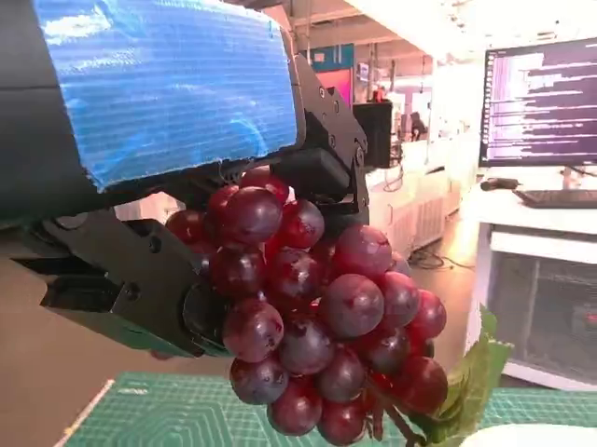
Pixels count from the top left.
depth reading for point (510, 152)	132 cm
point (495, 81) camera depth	129 cm
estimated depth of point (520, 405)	38 cm
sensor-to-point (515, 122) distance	129 cm
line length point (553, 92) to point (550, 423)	124 cm
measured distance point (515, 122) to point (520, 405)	120 cm
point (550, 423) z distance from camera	35 cm
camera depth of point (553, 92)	122 cm
